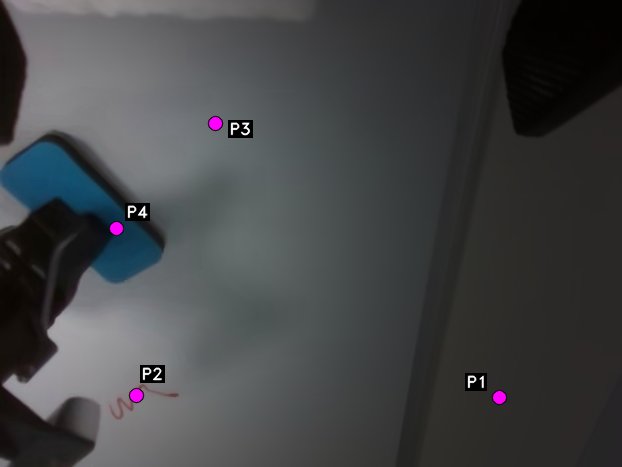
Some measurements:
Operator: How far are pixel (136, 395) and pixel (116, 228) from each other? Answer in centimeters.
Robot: 17.7
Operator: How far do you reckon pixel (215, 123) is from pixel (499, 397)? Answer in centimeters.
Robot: 33.8
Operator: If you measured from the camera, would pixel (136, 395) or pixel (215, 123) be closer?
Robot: pixel (215, 123)
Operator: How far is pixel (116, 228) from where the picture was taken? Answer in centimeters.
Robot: 39.7
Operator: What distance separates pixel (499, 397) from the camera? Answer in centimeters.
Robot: 51.0
